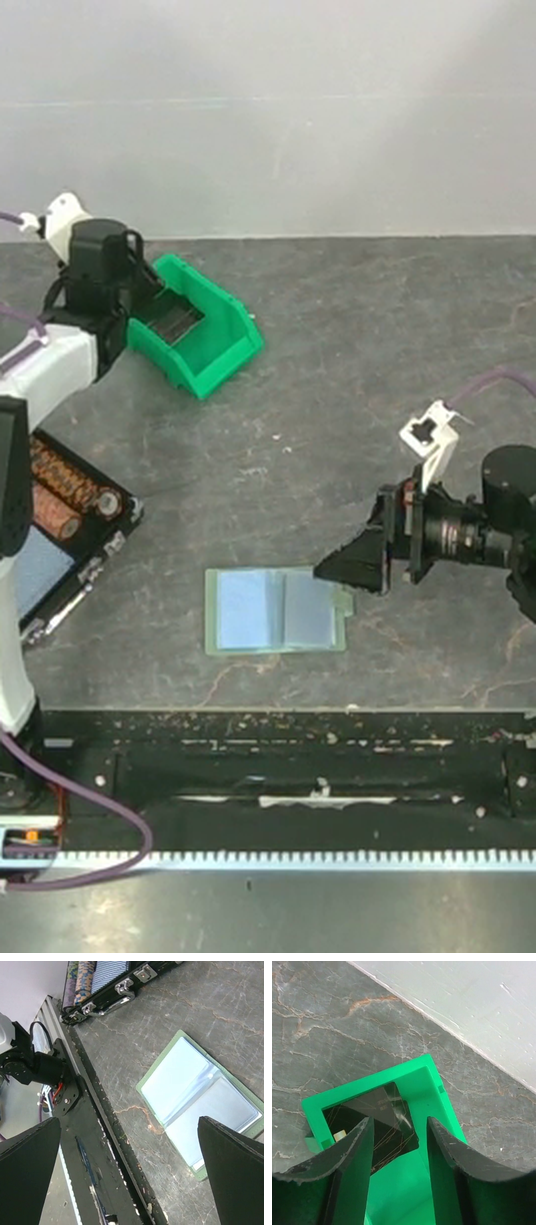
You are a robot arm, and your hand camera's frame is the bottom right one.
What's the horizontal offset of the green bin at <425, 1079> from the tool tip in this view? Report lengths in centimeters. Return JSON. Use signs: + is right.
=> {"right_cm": 2}
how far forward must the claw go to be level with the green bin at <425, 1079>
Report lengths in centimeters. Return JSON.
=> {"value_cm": 7}
